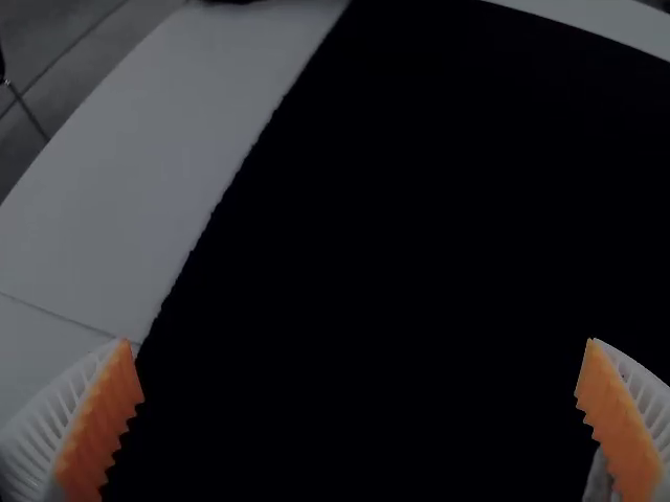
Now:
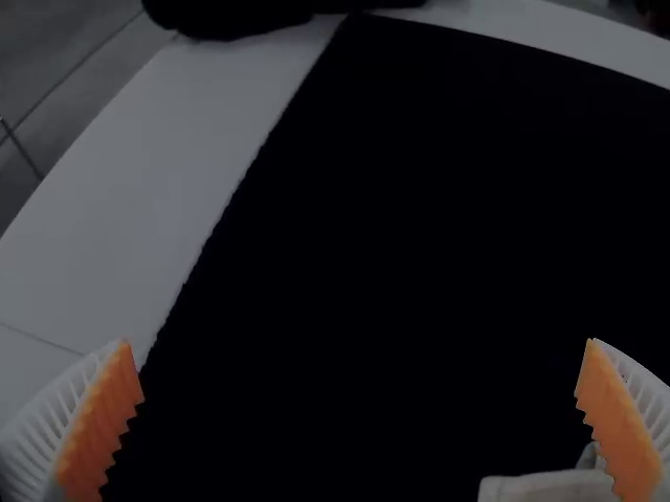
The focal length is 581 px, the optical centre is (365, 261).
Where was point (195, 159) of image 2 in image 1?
[195, 137]
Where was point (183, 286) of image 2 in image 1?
[178, 275]
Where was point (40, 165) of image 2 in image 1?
[46, 132]
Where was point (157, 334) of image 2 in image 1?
[151, 324]
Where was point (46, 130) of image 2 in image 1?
[53, 96]
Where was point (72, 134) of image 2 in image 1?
[80, 99]
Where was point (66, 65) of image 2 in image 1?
[75, 31]
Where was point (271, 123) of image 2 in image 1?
[275, 99]
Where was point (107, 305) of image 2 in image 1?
[101, 293]
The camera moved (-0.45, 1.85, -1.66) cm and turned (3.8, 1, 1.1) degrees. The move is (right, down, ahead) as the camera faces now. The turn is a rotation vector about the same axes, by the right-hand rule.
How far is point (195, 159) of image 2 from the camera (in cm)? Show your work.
In image 1: (195, 137)
Lens distortion: too large to triangulate
Estimated depth ~ 48.6 cm
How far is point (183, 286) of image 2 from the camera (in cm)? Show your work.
In image 1: (178, 275)
Lens distortion: too large to triangulate
Estimated depth ~ 37.6 cm
